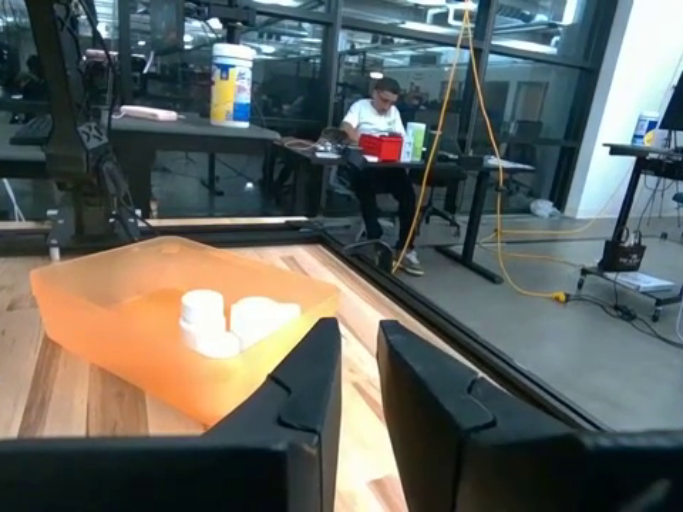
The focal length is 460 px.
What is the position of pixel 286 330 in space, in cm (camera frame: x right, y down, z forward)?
(-4.9, 6.6, 40.8)

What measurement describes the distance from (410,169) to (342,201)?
2.632ft

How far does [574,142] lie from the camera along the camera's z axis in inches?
183.41

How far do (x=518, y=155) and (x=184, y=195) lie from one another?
3.238 m

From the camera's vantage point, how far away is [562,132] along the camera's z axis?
465.6 centimetres

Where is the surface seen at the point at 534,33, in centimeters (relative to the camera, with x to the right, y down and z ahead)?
(176.4, -204.7, 428.9)

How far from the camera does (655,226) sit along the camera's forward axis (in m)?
4.268

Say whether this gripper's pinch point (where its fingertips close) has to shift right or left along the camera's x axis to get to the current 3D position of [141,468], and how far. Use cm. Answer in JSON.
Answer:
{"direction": "left", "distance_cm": 2.1}

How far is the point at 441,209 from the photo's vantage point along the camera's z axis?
3.792 m

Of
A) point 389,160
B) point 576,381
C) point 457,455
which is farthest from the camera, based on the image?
point 389,160

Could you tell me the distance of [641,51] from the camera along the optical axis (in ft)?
13.993

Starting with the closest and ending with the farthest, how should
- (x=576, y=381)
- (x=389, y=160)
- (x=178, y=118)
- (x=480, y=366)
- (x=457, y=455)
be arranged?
(x=457, y=455) < (x=480, y=366) < (x=178, y=118) < (x=576, y=381) < (x=389, y=160)

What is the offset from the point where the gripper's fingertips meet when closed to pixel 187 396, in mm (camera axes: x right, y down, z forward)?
(-130, 94, 254)

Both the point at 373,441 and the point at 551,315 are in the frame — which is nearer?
the point at 373,441

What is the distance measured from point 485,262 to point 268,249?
118.92 inches

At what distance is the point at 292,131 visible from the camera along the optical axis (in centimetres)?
353.7

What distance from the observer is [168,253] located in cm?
58.8

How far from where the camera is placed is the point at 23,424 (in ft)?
1.099

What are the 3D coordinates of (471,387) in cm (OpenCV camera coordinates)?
(2.0, 2.0, 7.2)

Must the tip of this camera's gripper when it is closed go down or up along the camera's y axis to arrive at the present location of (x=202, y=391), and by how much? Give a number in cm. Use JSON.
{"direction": "down", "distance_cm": 8.7}

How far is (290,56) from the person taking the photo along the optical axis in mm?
3422

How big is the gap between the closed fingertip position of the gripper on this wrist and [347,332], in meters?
0.438

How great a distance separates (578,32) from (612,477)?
5.332 m

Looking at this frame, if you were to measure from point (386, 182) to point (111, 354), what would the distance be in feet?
8.484

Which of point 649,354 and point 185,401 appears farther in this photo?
point 649,354

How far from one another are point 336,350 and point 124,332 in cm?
34.5
